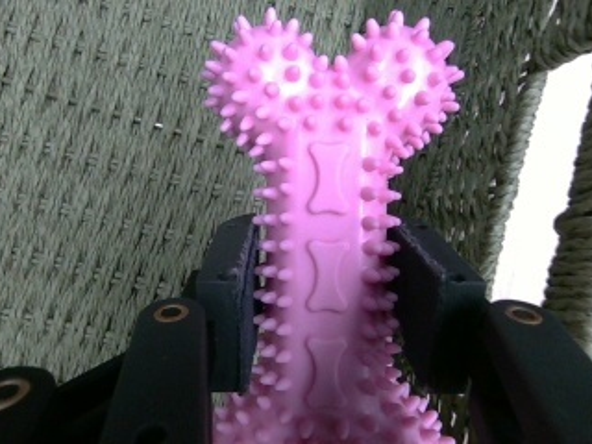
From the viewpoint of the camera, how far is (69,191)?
0.19 metres

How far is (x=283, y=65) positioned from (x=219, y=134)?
12.8 centimetres

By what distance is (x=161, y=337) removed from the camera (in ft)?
0.20

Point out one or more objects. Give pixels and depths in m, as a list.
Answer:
- pink spiky toy (330, 211): 0.072 m

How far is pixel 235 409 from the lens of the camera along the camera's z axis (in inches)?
2.99

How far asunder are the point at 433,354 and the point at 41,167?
0.19 meters

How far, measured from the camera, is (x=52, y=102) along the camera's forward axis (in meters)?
0.19

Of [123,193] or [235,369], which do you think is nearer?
[235,369]

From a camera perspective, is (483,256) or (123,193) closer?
(483,256)

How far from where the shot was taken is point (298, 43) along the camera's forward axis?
72mm

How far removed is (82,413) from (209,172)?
14.4cm

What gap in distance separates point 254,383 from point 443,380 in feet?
0.12

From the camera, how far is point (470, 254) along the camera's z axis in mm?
143

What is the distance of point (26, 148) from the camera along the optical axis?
0.609 feet

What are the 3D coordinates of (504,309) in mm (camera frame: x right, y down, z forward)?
(36, 15, 70)

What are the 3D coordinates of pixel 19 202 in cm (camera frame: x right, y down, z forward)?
(-13.1, -0.9, 18.5)

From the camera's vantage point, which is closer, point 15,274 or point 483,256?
point 483,256

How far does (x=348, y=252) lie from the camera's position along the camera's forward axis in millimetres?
72
